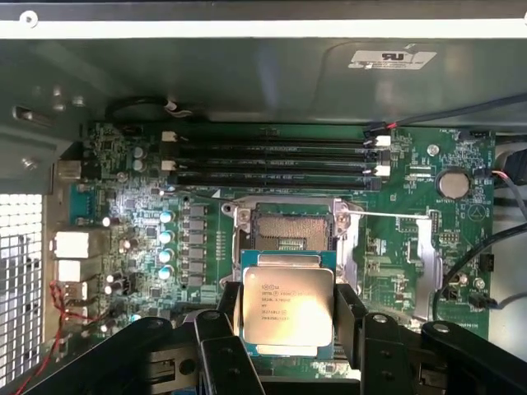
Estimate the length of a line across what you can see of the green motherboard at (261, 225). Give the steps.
Physical size ≈ 31.0 cm
Opposite edges: (71, 223), (491, 228)
Size in pixels = √((491 − 71)² + (228 − 223)²) = 420 px
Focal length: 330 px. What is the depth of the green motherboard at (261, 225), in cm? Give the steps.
Distance = focal length × physical size / size in pixels = 330 × 31.0 / 420 = 24.4 cm
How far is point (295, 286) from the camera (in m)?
0.140
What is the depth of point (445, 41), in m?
0.089
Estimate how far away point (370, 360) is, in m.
0.080
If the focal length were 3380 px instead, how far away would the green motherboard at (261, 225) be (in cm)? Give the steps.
Distance = focal length × physical size / size in pixels = 3380 × 31.0 / 420 = 249.5 cm
